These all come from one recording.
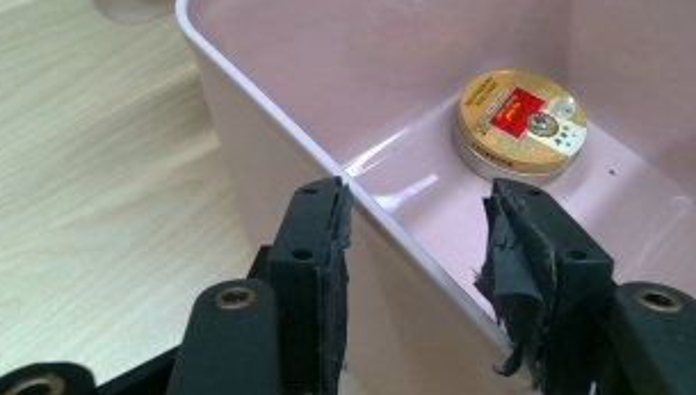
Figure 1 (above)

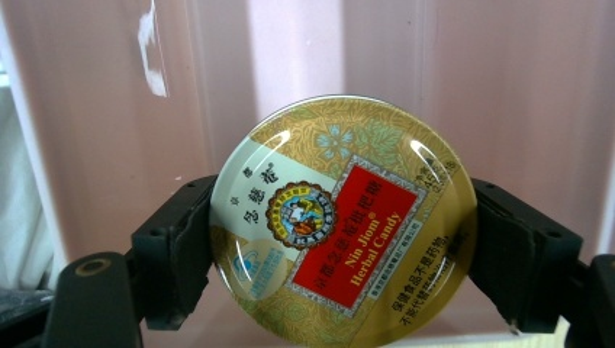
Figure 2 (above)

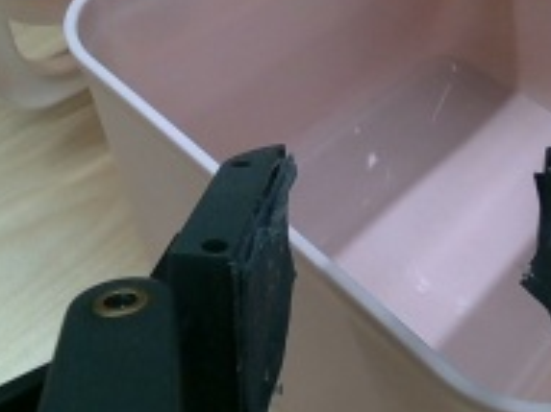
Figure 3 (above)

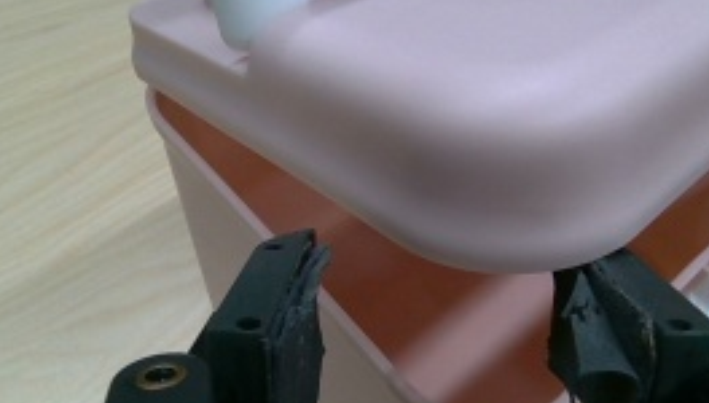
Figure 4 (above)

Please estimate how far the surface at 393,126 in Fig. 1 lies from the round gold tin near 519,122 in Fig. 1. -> about 6.8 cm
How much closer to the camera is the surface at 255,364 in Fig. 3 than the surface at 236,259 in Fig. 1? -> 15.5 cm
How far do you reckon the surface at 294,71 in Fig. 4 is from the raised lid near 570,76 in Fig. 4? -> about 4.5 cm
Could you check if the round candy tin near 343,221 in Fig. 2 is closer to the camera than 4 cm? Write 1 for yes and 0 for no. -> 0
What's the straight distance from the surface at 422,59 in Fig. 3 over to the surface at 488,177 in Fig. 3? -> about 7.9 cm
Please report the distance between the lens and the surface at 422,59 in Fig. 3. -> about 32.7 cm
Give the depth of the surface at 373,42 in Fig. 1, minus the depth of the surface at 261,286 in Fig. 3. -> 14.2 cm
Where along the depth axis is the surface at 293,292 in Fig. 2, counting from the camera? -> about 7.6 cm
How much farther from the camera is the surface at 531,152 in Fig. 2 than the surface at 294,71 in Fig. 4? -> 11.6 cm
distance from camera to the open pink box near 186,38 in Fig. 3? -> about 20.4 cm
